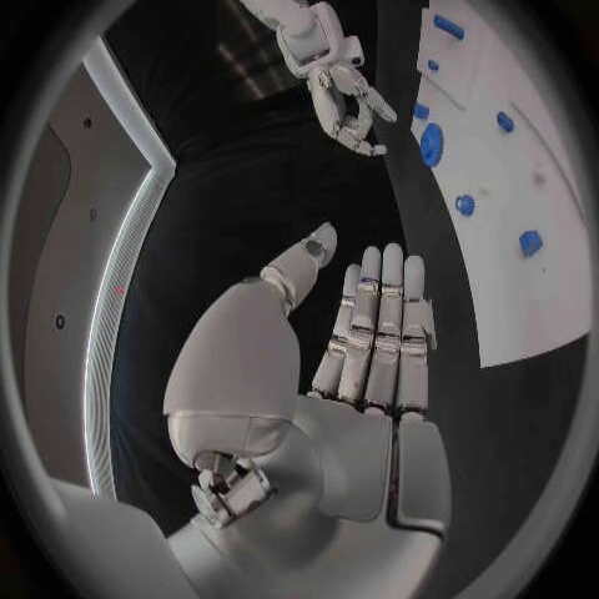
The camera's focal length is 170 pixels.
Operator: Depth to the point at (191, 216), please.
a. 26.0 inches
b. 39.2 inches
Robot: b
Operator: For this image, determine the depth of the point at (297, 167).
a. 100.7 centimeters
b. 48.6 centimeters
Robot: a
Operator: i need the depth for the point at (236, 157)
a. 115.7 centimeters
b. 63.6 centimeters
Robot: a
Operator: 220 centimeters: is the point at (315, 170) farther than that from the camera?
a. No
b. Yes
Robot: a
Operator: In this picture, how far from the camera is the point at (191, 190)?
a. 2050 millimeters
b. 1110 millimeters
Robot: b
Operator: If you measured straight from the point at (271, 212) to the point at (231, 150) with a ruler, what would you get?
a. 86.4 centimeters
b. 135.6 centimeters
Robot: a
